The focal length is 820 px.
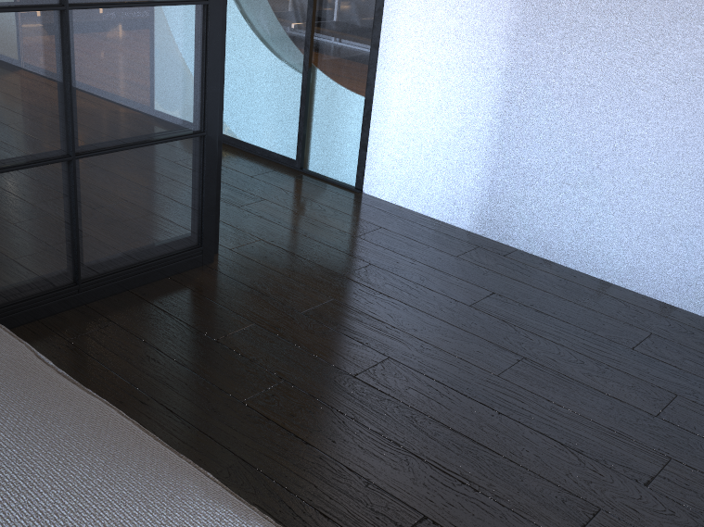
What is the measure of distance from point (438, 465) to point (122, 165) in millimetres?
1197

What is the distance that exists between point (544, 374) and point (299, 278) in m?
0.84

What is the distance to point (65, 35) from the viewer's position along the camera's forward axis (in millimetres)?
2015

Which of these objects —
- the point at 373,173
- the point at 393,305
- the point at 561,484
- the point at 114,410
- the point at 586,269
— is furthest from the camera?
the point at 373,173

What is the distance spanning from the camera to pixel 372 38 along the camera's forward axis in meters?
3.26

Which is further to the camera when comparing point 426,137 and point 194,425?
point 426,137

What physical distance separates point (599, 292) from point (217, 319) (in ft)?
4.25

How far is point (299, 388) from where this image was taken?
6.72ft

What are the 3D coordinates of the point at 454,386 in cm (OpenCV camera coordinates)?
(26, 32, 213)

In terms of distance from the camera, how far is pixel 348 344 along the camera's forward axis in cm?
228

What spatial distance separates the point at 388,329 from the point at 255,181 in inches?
51.9

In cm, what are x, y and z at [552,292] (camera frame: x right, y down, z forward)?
(66, 10, 274)

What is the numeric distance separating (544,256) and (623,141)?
505 mm

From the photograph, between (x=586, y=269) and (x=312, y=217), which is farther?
(x=312, y=217)

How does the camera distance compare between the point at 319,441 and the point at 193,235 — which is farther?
the point at 193,235

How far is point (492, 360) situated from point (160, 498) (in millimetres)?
1351

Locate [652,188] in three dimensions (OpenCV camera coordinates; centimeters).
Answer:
(96, -24, 269)

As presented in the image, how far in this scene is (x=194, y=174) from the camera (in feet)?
8.22

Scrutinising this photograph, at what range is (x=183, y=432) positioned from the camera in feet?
5.99

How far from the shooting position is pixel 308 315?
241 cm

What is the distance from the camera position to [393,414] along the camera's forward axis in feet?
6.51

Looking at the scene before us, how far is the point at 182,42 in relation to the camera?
2.31 metres

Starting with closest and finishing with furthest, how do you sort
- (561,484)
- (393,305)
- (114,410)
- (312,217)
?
(114,410) → (561,484) → (393,305) → (312,217)
